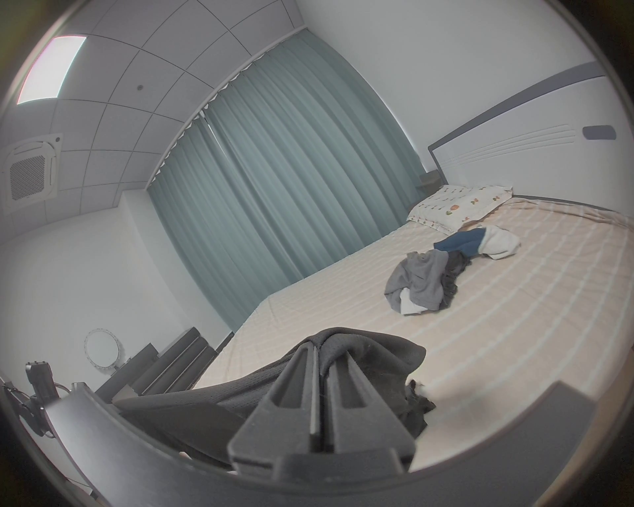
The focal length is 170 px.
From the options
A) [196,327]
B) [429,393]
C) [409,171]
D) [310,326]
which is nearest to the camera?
[429,393]

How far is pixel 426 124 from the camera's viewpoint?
92.9 centimetres

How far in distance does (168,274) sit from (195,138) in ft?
6.23

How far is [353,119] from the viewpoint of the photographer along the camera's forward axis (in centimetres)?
137.3

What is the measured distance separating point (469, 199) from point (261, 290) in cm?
219.7

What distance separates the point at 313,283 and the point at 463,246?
1.02 m

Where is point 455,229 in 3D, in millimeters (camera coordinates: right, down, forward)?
(644, -112, 652)

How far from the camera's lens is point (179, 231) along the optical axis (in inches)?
82.56

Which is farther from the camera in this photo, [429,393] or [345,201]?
[345,201]

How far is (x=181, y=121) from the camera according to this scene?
1.48 meters

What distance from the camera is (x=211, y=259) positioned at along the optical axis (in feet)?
6.94

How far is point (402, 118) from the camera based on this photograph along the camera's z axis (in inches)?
46.04

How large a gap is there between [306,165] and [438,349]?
1.70 m

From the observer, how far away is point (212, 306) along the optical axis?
2.38 m

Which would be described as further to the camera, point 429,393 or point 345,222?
point 345,222

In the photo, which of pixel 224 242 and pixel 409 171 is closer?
pixel 409 171

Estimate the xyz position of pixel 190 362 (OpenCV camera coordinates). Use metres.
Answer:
(-1.638, 1.408, 1.684)

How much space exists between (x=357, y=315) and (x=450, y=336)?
0.36 metres

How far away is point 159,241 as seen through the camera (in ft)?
6.63

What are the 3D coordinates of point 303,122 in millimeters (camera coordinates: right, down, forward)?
(-125, -1300, 1435)

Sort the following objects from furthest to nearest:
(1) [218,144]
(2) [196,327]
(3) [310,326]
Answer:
(2) [196,327] > (1) [218,144] > (3) [310,326]

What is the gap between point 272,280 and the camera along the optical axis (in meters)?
2.03

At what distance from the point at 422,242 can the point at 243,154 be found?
1886 mm
